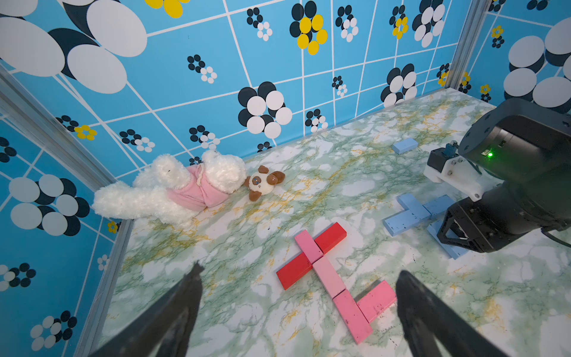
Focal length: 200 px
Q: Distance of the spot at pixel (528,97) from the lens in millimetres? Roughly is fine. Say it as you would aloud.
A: Six hundred twenty-four millimetres
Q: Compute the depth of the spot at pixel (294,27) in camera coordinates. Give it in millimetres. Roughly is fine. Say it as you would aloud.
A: Five hundred twelve millimetres
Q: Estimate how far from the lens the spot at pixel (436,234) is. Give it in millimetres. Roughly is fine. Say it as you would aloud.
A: Three hundred sixty-six millimetres
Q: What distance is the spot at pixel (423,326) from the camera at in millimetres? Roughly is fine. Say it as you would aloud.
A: Seventy-seven millimetres
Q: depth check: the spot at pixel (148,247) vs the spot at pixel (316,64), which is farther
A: The spot at pixel (316,64)
